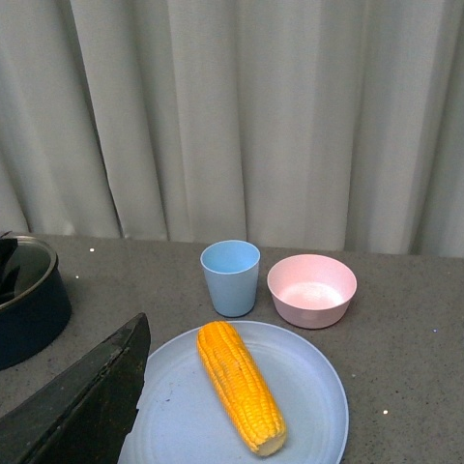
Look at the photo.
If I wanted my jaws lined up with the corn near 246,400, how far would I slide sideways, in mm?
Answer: 28 to the left
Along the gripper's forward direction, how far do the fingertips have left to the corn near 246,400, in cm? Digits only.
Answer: 15.6
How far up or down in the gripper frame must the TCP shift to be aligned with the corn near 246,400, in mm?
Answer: 240 down
